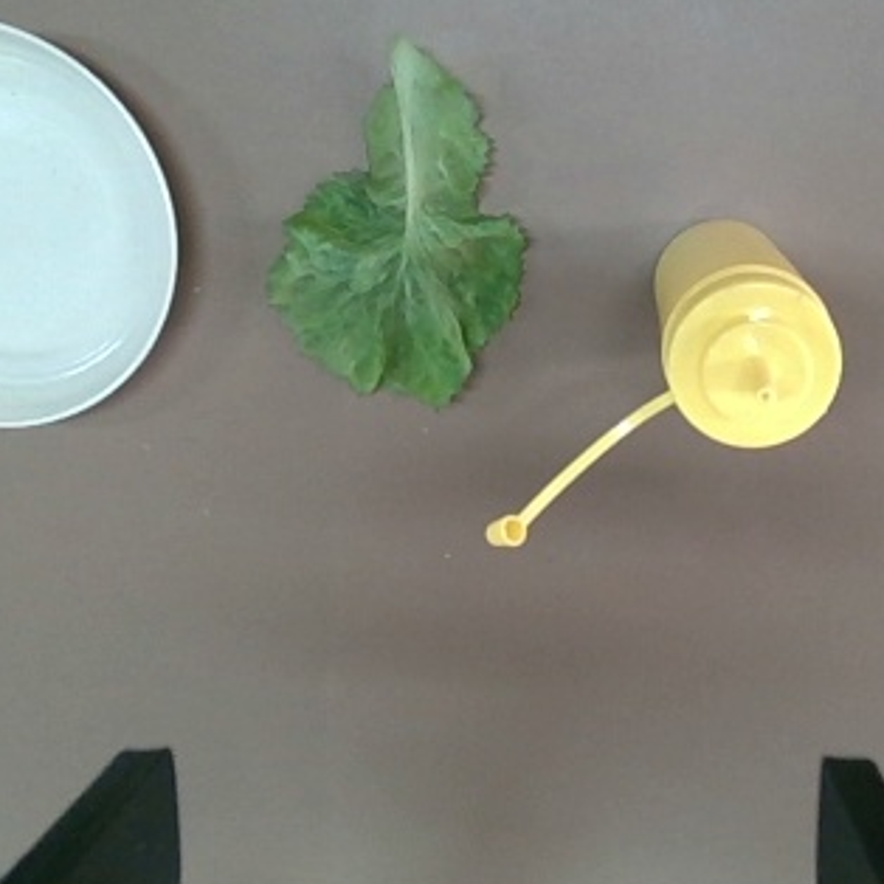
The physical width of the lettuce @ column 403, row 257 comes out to 111 mm.
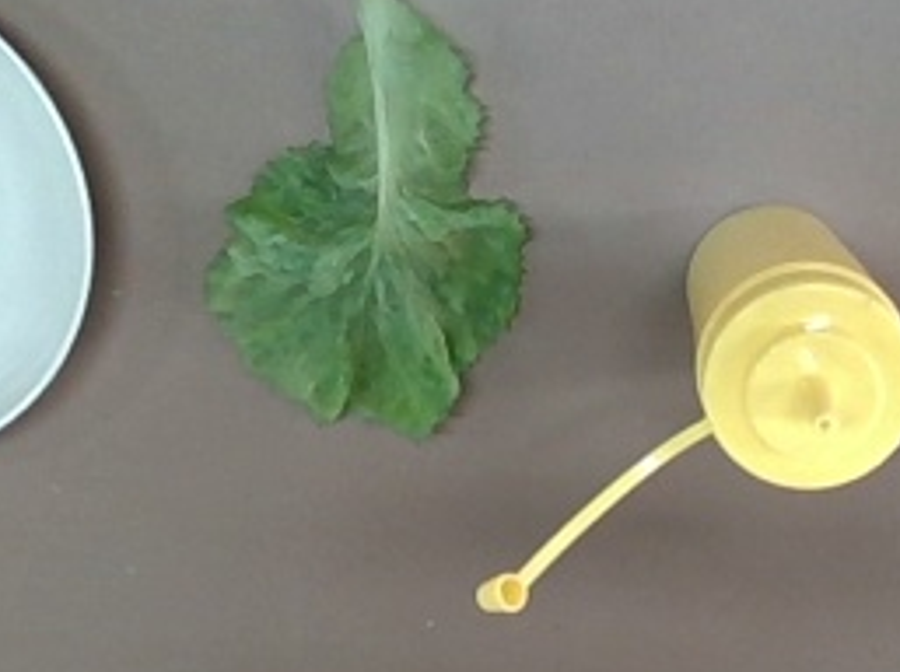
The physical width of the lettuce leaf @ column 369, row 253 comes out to 111 mm.
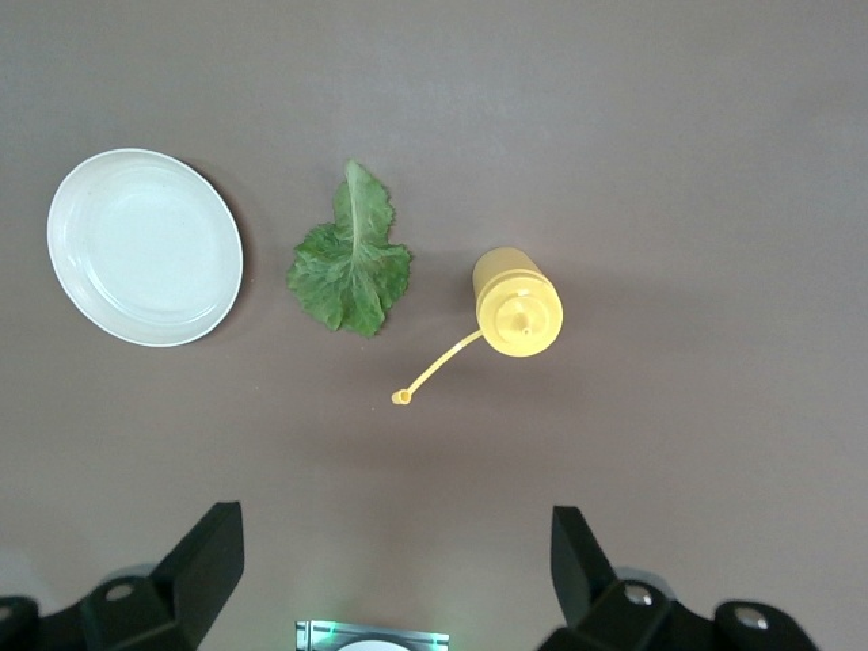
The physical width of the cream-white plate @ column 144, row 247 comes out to 203 mm.
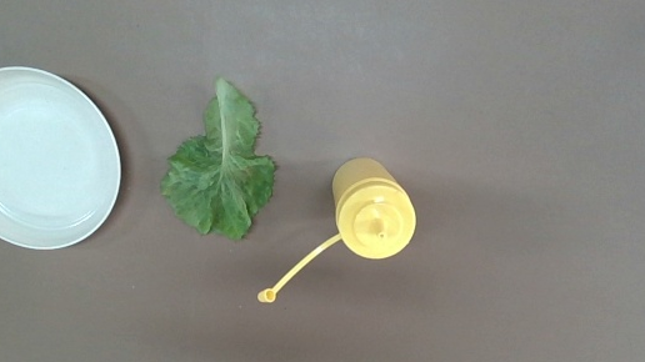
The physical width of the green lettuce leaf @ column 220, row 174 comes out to 110 mm.
